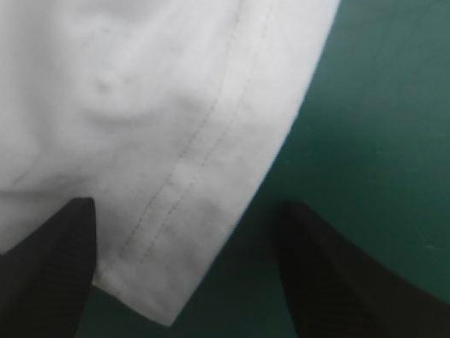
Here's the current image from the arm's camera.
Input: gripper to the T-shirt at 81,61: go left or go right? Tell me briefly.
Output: Easy: left.
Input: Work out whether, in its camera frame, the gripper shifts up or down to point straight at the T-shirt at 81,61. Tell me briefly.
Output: Needs to go up.
